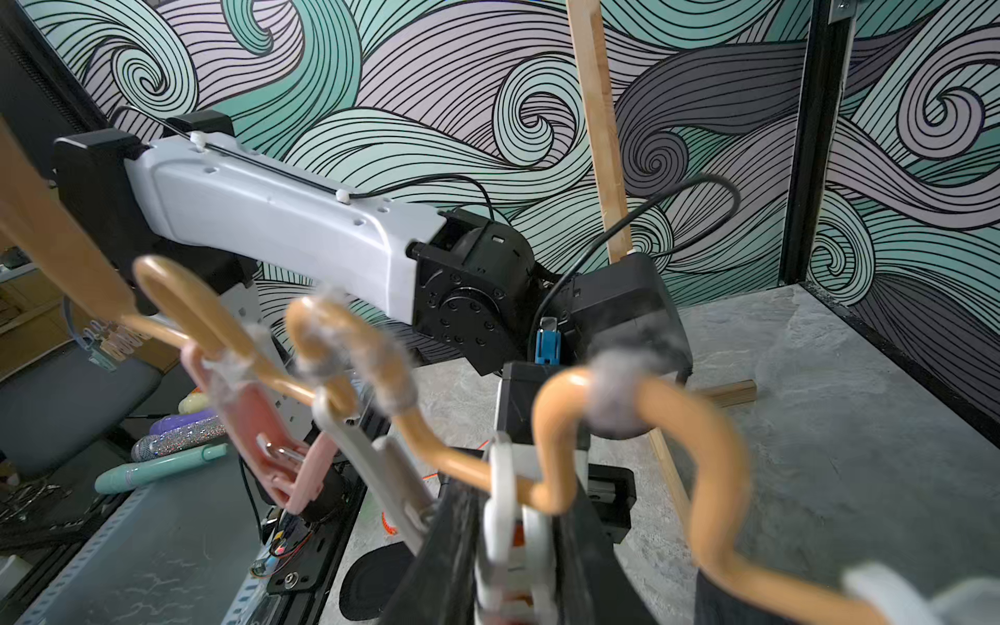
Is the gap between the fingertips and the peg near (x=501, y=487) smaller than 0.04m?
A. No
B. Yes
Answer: B
